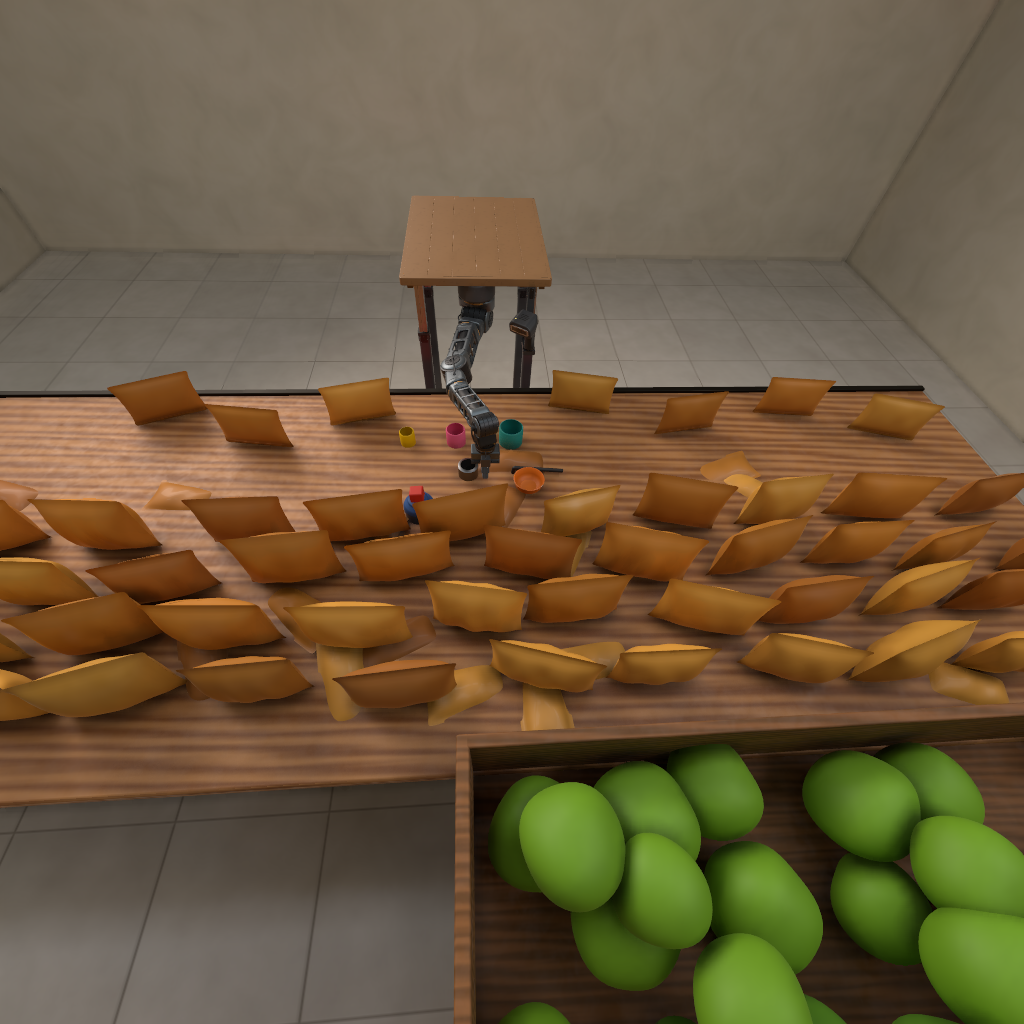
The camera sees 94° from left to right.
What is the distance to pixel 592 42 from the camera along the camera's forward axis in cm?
358.1

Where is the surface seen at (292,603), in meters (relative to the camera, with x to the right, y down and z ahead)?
(-0.699, 0.291, 1.510)

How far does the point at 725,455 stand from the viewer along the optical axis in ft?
6.64

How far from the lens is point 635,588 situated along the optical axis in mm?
1624

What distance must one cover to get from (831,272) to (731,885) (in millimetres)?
5820

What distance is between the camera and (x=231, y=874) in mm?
1801

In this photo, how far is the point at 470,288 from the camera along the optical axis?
71.91 inches

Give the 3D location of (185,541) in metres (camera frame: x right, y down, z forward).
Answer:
(-1.143, 0.103, 1.660)

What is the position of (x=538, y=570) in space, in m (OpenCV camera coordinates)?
(0.085, 0.188, 1.524)

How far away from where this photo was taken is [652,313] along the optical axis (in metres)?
4.29

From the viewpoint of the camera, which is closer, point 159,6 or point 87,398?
point 87,398

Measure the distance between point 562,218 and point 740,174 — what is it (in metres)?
1.65

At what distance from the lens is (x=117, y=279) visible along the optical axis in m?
4.25

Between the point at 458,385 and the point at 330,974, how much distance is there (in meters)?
2.09

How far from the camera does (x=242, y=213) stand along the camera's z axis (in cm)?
435.1

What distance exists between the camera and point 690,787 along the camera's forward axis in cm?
110.0

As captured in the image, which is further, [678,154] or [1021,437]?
[678,154]

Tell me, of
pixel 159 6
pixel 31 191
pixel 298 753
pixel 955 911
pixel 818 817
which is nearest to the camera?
pixel 955 911

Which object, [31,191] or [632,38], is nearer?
[632,38]

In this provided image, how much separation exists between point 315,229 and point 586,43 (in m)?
2.73

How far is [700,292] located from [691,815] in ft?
15.37

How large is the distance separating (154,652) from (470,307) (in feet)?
5.37

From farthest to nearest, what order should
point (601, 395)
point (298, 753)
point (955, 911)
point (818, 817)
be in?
point (601, 395) → point (298, 753) → point (818, 817) → point (955, 911)
